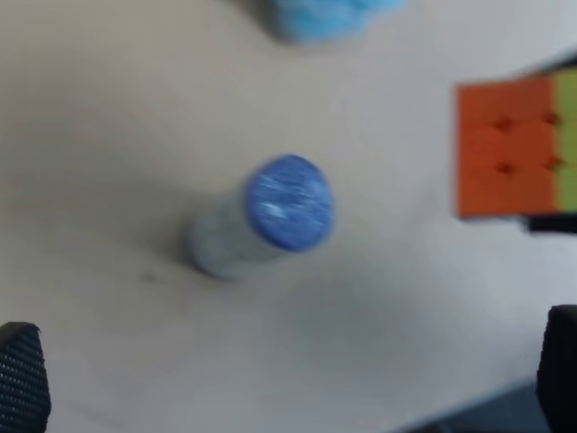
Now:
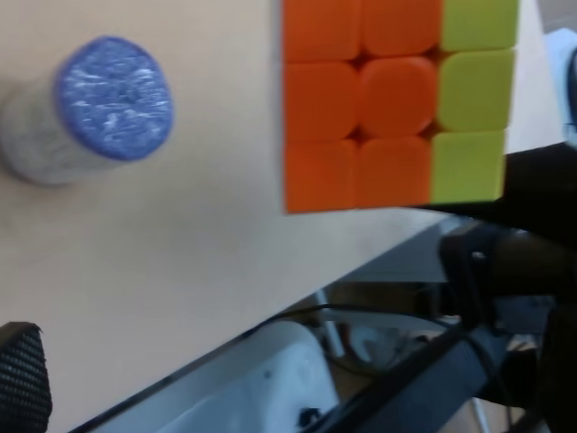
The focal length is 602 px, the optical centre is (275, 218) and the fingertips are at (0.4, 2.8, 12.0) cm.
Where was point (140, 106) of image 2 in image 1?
[307, 208]
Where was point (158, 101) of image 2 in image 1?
[322, 206]
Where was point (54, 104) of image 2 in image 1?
[243, 203]
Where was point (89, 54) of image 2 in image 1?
[275, 166]
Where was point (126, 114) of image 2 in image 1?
[296, 213]
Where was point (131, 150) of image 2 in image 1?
[297, 241]
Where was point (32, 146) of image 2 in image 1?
[215, 238]
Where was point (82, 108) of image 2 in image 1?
[264, 206]
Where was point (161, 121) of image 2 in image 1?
[322, 222]
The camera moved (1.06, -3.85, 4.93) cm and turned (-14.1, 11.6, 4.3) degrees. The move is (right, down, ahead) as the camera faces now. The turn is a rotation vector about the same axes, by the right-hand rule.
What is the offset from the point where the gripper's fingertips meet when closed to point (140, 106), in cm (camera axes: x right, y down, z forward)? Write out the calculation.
Same point in image 1: (307, 208)
Lens distortion: small
With the camera's turn undone = (307, 208) rotated by (14.1, -11.6, -4.3) degrees = (176, 57)
Parallax in y = 57 − 106 = -49 px
Pixels from centre = 57 − 218 = -161 px
Depth = (focal length × move down − pixels from centre × move ahead) / parallax = (602 × (-3.85) − (-161) × 4.93) / (-49) = (-2317.7 − (-793.73)) / (-49) = -1523.97 / (-49) = 31.1 cm
Right of the camera = (x − centre x) × depth / focal length = (140 − 275) × 31.1 / 602 = -7.0 cm
Down from the camera = (y − centre y) × depth / focal length = (106 − 218) × 31.1 / 602 = -5.8 cm
From the fingertips = (right, down, depth) − fingertips = (-7.0, -5.8, 31.1) − (0.4, 2.8, 12.0) = (-7.4, -8.6, 19.1) cm
Between the fingers? no
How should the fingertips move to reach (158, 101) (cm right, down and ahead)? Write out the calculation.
Same point in image 1: (322, 206)
Lens distortion: small
With the camera's turn undone = (322, 206) rotated by (14.1, -11.6, -4.3) degrees = (192, 54)
Parallax in y = 54 − 101 = -47 px
Pixels from centre = 54 − 218 = -164 px
Depth = (focal length × move down − pixels from centre × move ahead) / parallax = (602 × (-3.85) − (-164) × 4.93) / (-47) = (-2317.7 − (-808.52)) / (-47) = -1509.18 / (-47) = 32.1 cm
Right of the camera = (x − centre x) × depth / focal length = (158 − 275) × 32.1 / 602 = -6.2 cm
Down from the camera = (y − centre y) × depth / focal length = (101 − 218) × 32.1 / 602 = -6.2 cm
From the fingertips = (right, down, depth) − fingertips = (-6.2, -6.2, 32.1) − (0.4, 2.8, 12.0) = (-6.6, -9.0, 20.1) cm
Between the fingers? no
